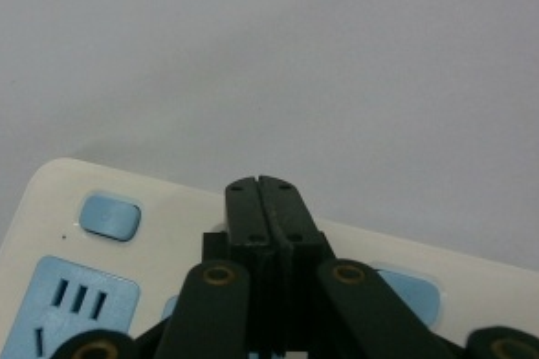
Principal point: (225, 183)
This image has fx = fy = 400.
Where would the power strip be in the camera's coordinate system (x right, y down, z forward)? Give x, y, z in cm.
(-3.8, 2.0, 11.9)
Where in 3D space is the pale blue button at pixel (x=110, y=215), relative to the camera? Use the camera axes x right, y down, z forward and give the answer in cm.
(-3.5, 1.0, 12.0)
